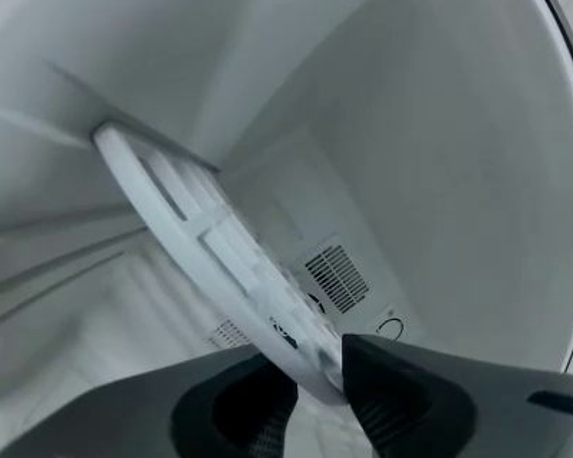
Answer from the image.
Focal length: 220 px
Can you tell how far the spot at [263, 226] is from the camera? Approximately 9.0 inches.
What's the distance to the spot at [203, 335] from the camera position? Approximately 9.8 inches.
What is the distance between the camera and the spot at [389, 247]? Approximately 9.3 inches.
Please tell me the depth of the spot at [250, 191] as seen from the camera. Approximately 8.7 inches.
